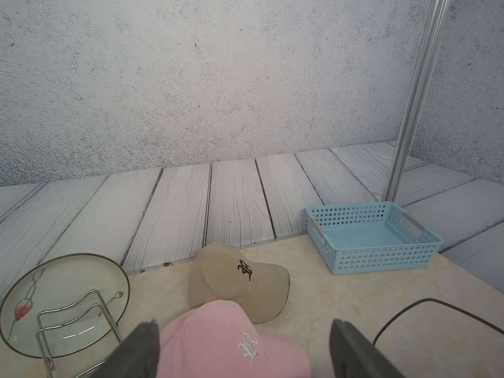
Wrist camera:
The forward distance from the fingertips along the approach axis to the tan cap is 12 inches.
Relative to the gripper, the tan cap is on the left.
